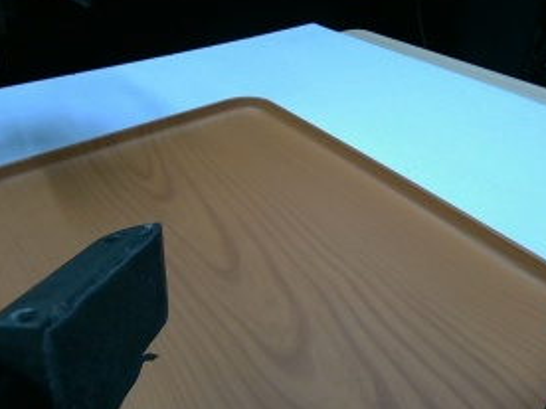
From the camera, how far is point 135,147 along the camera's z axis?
1.318ft

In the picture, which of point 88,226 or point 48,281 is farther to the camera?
point 88,226

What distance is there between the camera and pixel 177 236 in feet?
0.970

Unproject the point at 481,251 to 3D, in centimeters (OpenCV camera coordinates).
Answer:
(13.2, 3.0, 25.8)

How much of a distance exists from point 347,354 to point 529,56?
1.515 metres

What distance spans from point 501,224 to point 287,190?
6.13 inches

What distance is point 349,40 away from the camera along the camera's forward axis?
63.1 cm

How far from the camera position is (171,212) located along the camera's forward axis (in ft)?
1.043

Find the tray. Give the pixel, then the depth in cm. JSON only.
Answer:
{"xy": [248, 208], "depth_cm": 31.5}

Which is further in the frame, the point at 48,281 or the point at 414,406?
the point at 414,406

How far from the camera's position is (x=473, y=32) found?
1.413 metres

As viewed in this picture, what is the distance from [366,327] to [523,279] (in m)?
0.100

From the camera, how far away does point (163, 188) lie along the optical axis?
1.128 feet

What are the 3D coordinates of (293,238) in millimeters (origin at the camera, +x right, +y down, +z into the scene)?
(14, 22, 284)

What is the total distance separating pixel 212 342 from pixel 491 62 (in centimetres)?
152.9

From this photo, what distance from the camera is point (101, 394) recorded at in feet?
0.224

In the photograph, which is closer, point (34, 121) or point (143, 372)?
point (143, 372)

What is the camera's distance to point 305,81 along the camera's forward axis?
0.512 metres
